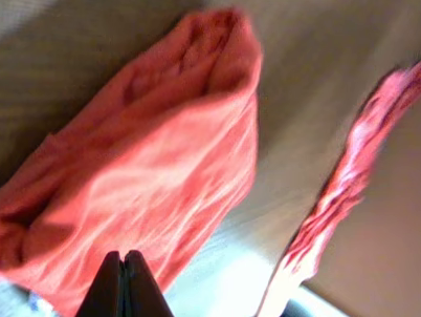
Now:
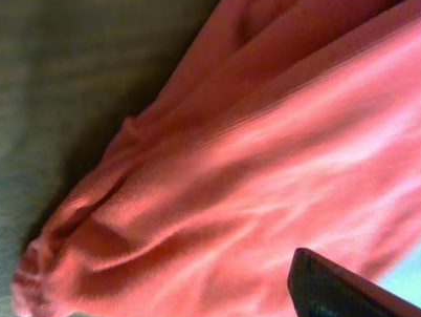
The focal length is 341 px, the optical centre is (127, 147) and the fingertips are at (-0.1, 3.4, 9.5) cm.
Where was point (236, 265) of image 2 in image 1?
[106, 245]
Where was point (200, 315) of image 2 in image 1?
[79, 285]
